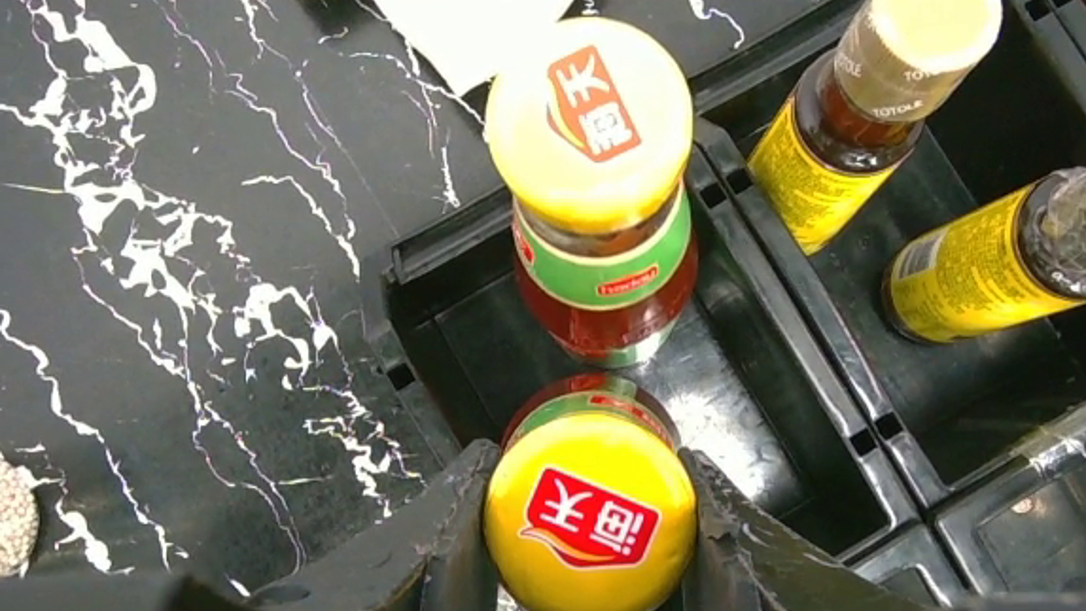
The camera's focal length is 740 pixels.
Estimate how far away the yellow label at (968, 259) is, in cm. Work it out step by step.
Real span ≈ 3.7 cm
Edge pixels: (952, 223), (998, 327)
Apparent span = √((998 − 952)² + (327 − 223)²) = 114 px
Distance = focal length × real span ÷ apparent span = 740 × 3.7 ÷ 114 = 24.0 cm
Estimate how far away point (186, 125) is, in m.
0.313
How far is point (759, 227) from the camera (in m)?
0.230
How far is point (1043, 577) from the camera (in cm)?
29.3
